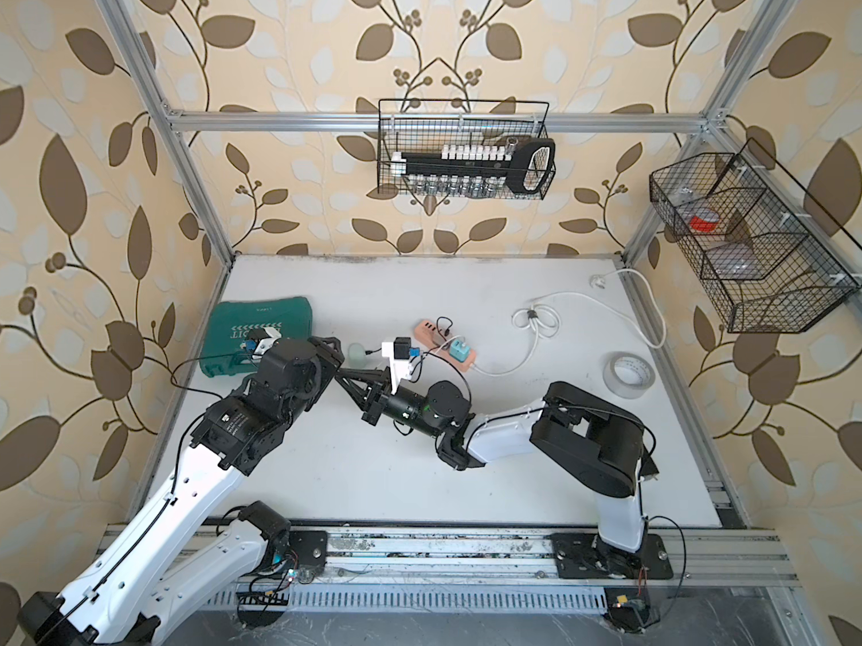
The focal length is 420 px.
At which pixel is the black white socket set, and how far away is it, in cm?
(523, 165), 84.8 cm
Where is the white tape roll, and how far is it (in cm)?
(629, 375), 97.4 cm
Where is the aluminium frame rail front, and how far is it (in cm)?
(369, 567), 74.1 cm
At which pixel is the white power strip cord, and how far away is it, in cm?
(536, 320), 103.4 cm
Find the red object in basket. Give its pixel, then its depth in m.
(703, 221), 0.813 m
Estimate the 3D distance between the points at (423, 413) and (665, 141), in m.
0.856
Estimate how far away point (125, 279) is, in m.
0.855
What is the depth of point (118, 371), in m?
0.820
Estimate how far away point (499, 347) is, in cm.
102.8
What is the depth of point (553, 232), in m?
1.189
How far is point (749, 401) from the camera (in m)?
0.842
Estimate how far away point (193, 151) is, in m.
1.017
